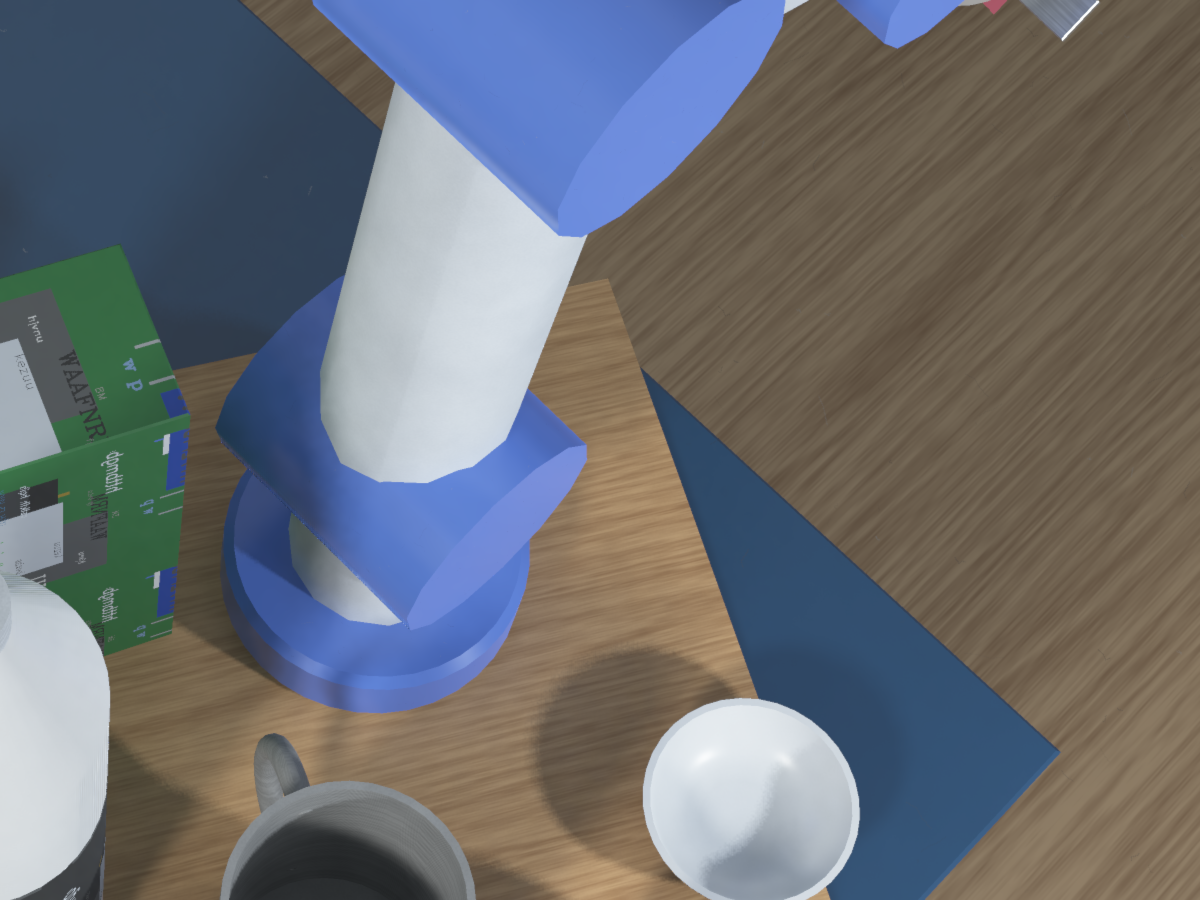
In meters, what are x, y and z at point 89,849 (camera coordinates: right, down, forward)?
(-0.172, 0.134, 0.967)

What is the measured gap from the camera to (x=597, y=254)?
2081mm

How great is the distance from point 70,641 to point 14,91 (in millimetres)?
439

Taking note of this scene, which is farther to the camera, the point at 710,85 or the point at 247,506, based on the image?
the point at 247,506

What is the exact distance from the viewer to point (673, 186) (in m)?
2.116

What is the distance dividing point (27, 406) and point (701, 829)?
343mm

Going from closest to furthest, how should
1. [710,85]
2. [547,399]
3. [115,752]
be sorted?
[710,85], [115,752], [547,399]

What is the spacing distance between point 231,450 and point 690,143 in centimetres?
28.6

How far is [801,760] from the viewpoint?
1.166 meters

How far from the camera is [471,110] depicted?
0.804 m

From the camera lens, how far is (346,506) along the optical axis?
1.031 metres

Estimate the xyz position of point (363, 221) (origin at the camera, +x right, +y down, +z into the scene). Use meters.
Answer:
(-0.077, -0.074, 0.933)

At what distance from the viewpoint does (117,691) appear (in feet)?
3.751

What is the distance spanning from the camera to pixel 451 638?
44.82 inches

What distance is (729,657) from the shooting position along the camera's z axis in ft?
3.914

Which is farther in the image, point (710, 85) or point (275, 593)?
point (275, 593)

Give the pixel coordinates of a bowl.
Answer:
(750, 802)

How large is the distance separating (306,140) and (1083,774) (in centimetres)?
91.3
